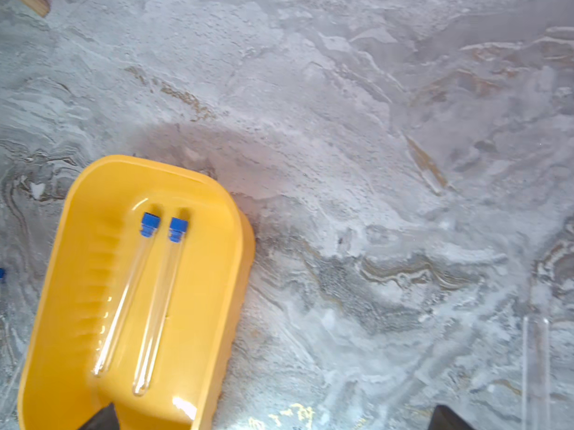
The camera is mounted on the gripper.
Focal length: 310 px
Question: To push the blue cap at pixel (177, 225) off the nearer of the photo's left and right edges, which side of it do I poke, left or right?
Answer: Right

Question: After mirroring the image top-to-bottom, on which side of the gripper, right or left, would the test tube at pixel (149, 219) sit?
Answer: Left

